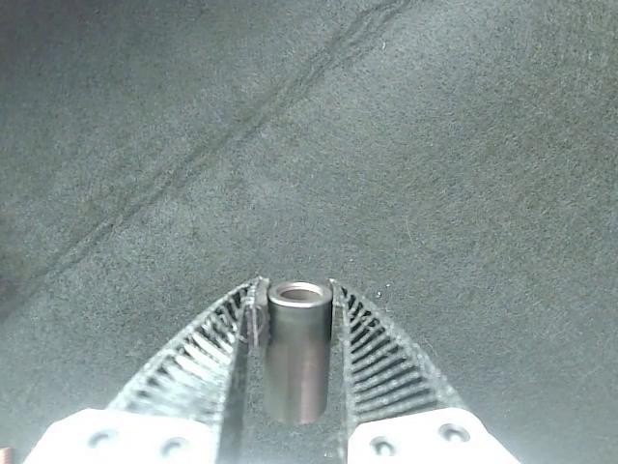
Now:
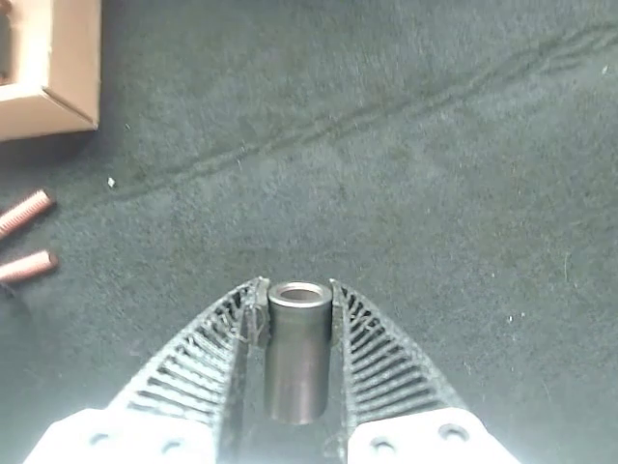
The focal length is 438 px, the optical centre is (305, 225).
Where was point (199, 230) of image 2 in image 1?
[78, 319]
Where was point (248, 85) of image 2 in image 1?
[86, 166]
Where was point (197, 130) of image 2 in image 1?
[51, 225]
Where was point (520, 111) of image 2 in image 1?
[327, 107]
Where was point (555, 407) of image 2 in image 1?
[444, 362]
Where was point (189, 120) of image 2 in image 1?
[41, 218]
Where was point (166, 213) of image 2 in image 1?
[43, 313]
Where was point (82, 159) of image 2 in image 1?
out of view
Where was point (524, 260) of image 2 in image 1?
[373, 237]
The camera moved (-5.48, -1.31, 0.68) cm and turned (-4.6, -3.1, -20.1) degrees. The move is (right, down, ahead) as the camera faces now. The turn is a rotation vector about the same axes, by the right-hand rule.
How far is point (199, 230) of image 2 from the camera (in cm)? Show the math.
Same point in image 1: (78, 319)
Lens distortion: small
Corrected for the turn = (78, 319) rotated by (4.6, 3.1, 20.1) degrees = (97, 205)
Parallax in x = 97 - 199 = -102 px
Pixels from centre = 97 - 305 = -208 px
Depth = (focal length * move right - pixels from centre * move ahead) / parallax = (438 * (-5.48) - (-208) * 0.68) / (-102) = (-2400.24 - (-141.44)) / (-102) = -2258.8 / (-102) = 22.1 cm
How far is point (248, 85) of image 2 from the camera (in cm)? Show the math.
Same point in image 1: (86, 166)
Lens distortion: small
Corrected for the turn = (86, 166) rotated by (4.6, 3.1, 20.1) degrees = (150, 64)
Parallax in x = 150 - 248 = -98 px
Pixels from centre = 150 - 305 = -155 px
Depth = (focal length * move right - pixels from centre * move ahead) / parallax = (438 * (-5.48) - (-155) * 0.68) / (-98) = (-2400.24 - (-105.4)) / (-98) = -2294.84 / (-98) = 23.4 cm
